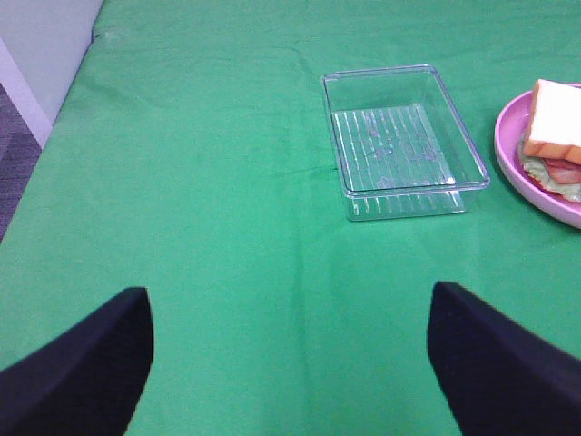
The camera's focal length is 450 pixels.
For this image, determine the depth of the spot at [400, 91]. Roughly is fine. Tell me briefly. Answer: Depth: 54 centimetres.
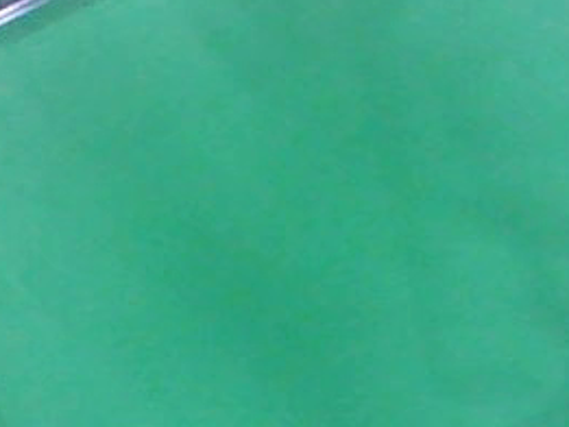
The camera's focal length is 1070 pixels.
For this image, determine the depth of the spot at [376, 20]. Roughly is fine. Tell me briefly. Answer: Depth: 37 centimetres.
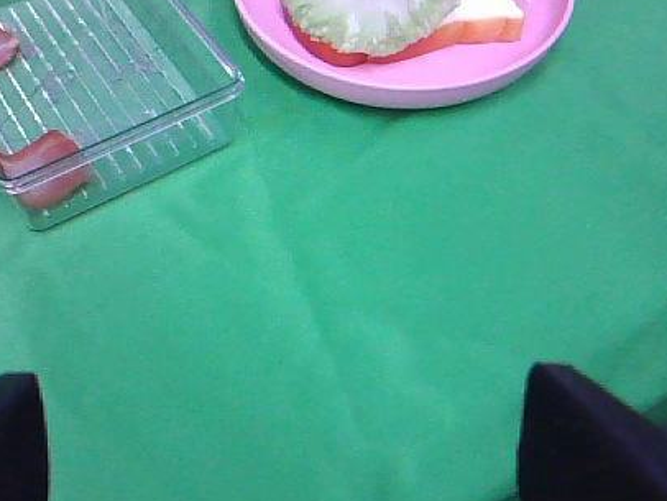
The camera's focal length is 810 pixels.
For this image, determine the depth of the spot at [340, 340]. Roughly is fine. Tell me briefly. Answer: Depth: 39 centimetres.
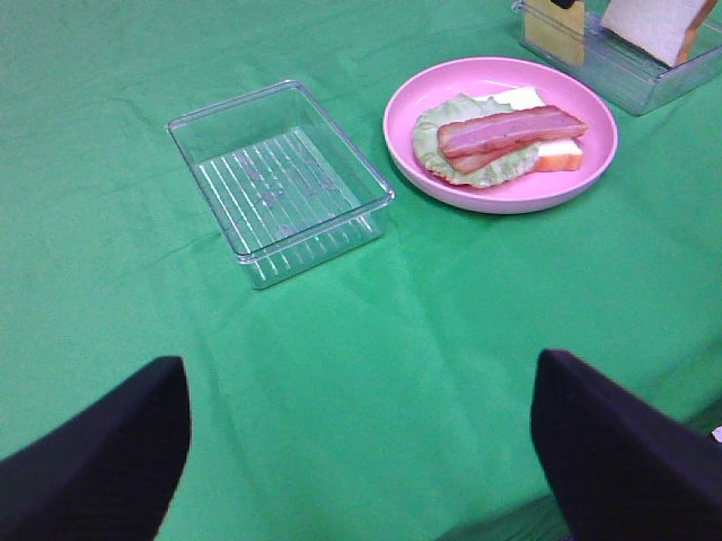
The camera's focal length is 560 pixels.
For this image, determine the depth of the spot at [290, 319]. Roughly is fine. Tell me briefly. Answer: Depth: 42 centimetres.
